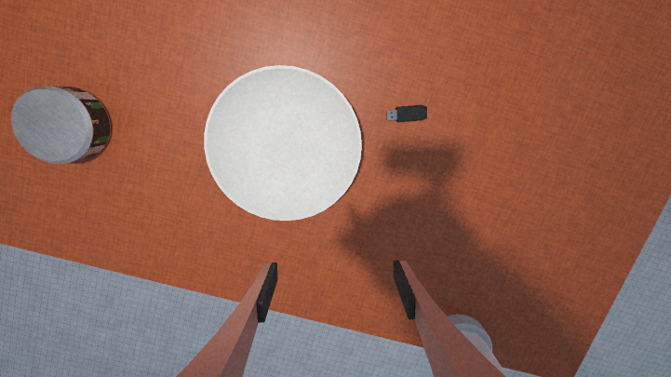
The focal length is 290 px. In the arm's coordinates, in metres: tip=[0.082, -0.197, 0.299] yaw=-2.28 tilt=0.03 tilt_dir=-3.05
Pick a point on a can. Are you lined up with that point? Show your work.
Can: at (60, 124)
Spot straight below the gripper: (329, 155)
Gap right in the image: about -0.287 m
Gap up in the image: about 0.047 m
Image right, in the arm's axes = (cos(yaw), sin(yaw)) = (cos(-2.28), sin(-2.28)) = (-0.651, -0.759)
Image up, in the arm's axes = (-sin(yaw), cos(yaw)) = (0.759, -0.651)
Move = gap right * image right + gap up * image up = -0.287 * (-0.651, -0.759) + 0.047 * (0.759, -0.651) = (0.223, 0.187) m
New position = tip + move = (0.082, -0.197) + (0.223, 0.187) = (0.305, -0.010) m
Length of the move = sqrt(0.223^2 + 0.187^2) = 0.291 m
Lined up (within 0.02 m)? 0.291 >= 0.02, so no
